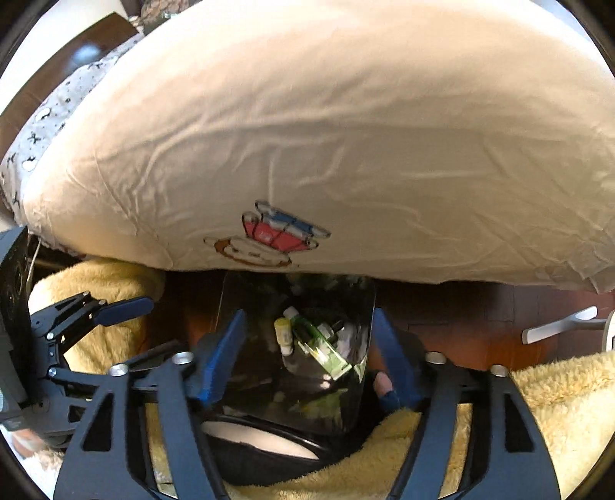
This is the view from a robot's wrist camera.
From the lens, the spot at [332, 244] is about 16.0 cm away.
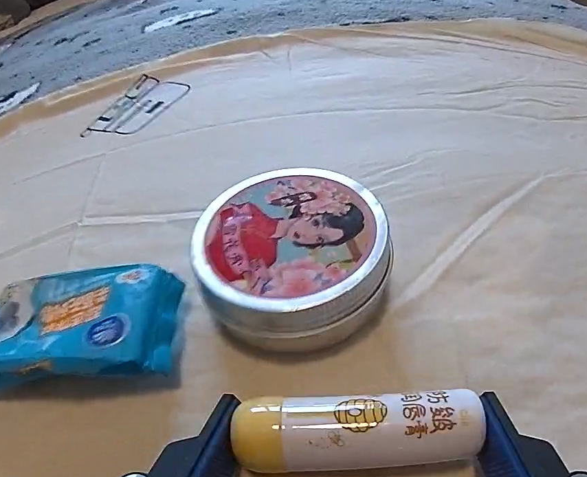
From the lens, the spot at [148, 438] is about 12.0 cm away.
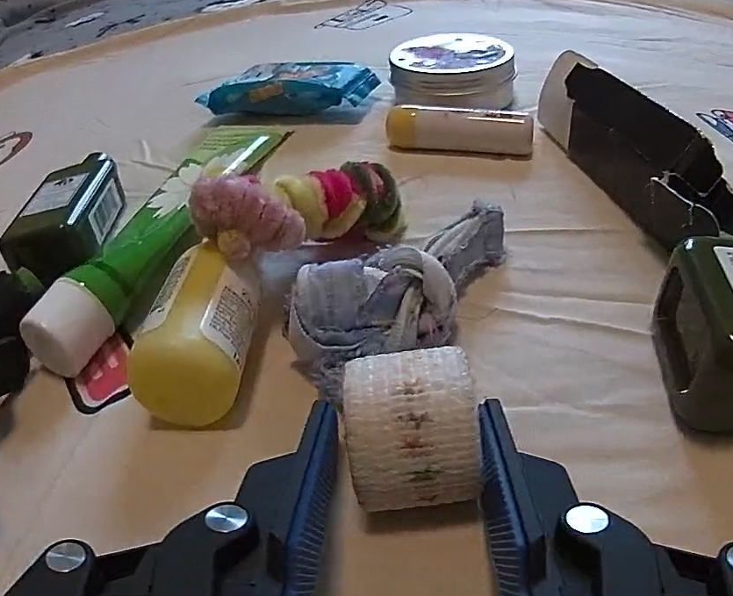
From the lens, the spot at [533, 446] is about 12.4 cm away.
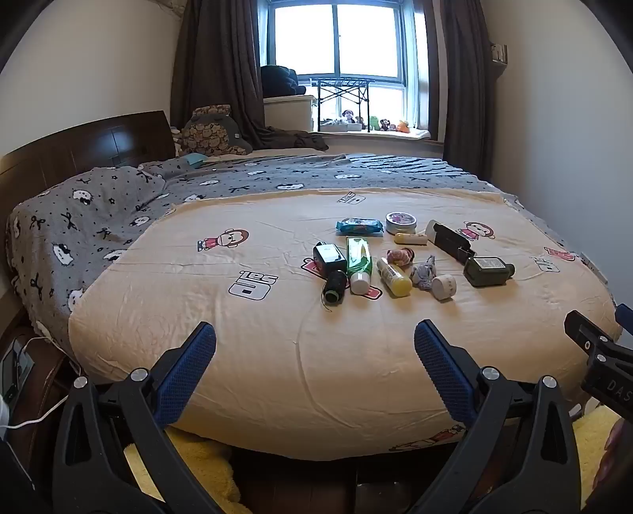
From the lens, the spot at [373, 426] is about 22.7 cm away.
